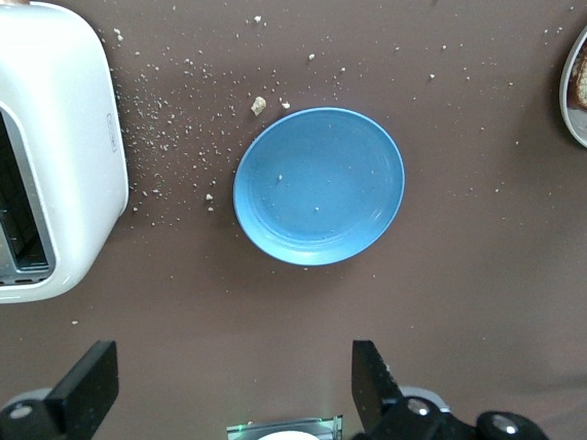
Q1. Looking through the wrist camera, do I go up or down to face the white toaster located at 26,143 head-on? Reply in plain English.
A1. Nudge it up.

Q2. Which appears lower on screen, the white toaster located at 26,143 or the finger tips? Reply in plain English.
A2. The finger tips are lower in the camera image.

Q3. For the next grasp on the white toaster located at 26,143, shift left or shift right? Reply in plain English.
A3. Looks like left.

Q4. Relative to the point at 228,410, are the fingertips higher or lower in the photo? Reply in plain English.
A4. The fingertips are higher in the photo.

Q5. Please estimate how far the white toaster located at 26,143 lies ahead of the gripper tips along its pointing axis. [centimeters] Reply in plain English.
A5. That'd be 10.8 centimeters.

